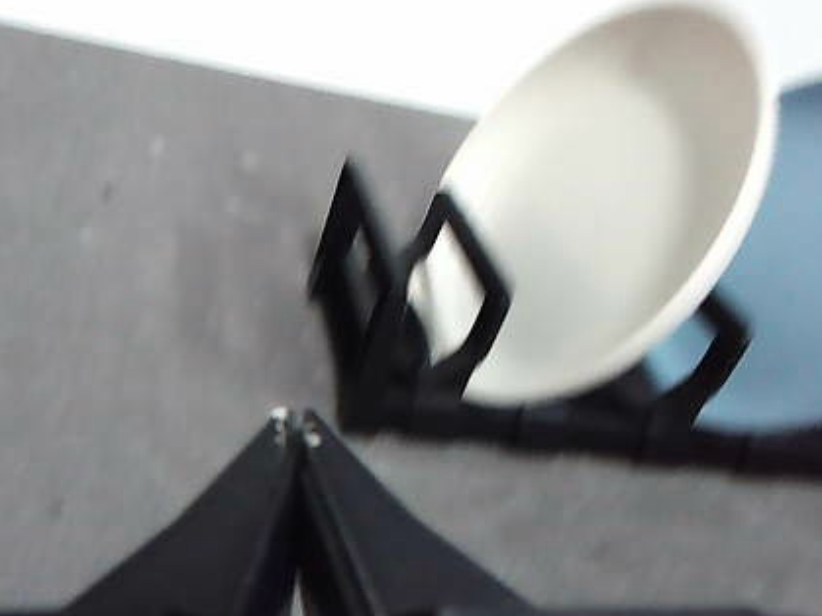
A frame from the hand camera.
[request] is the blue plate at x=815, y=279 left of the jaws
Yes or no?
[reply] No.
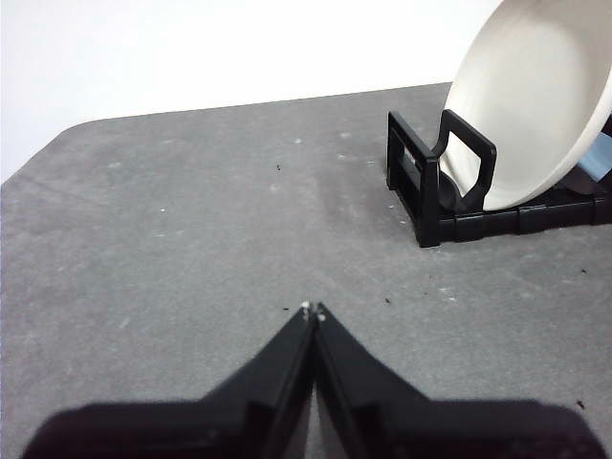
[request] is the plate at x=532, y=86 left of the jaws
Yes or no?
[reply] No.
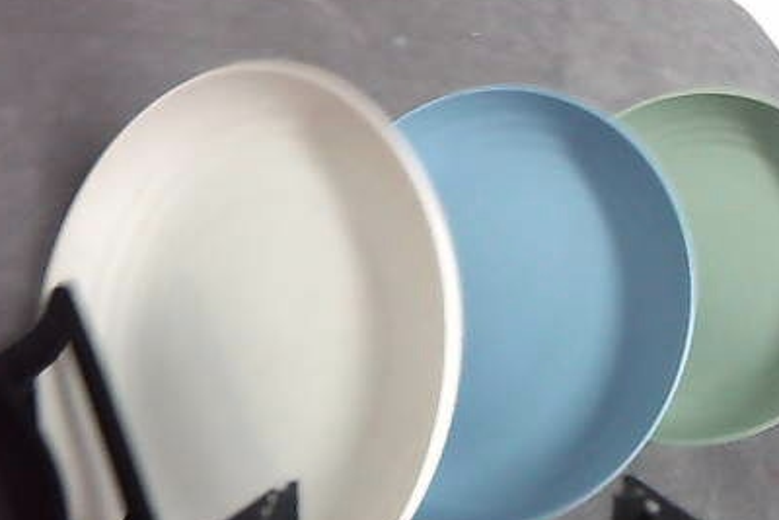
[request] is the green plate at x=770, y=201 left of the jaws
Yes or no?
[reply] No.
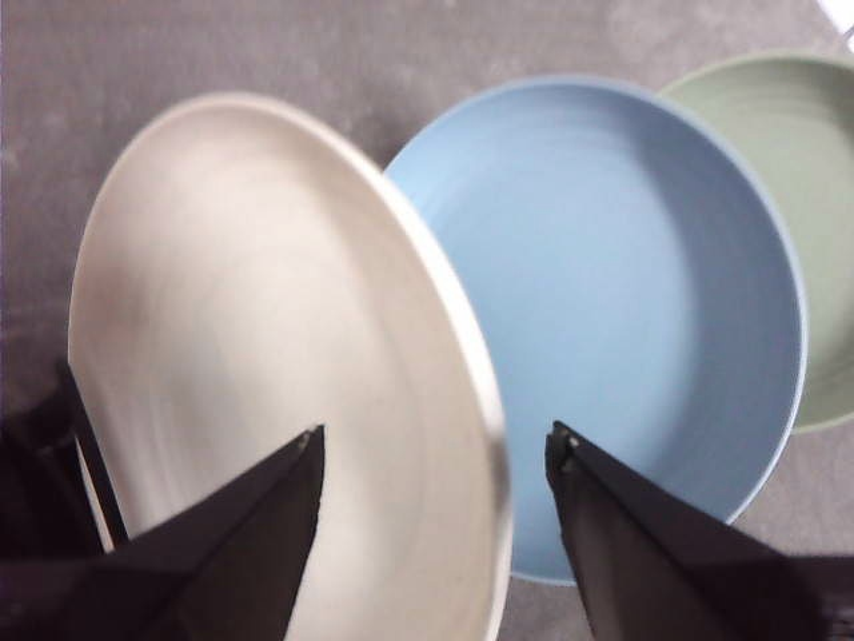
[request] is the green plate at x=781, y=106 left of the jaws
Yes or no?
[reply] No.
